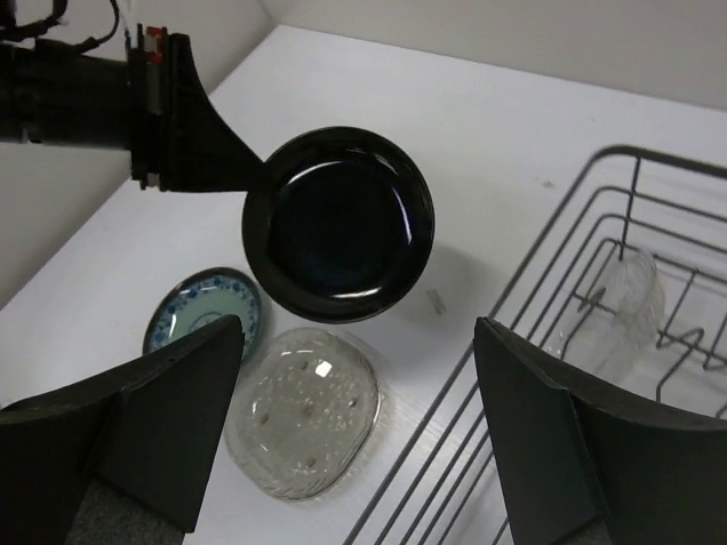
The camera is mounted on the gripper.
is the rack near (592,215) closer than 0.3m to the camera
no

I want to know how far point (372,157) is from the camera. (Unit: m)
0.340m

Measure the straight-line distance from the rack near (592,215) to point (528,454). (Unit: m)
0.381m

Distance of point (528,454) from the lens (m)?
0.094m

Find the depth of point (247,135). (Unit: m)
0.656m

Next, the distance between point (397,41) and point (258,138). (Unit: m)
0.242m

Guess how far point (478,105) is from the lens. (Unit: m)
0.533m

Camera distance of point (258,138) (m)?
0.642m

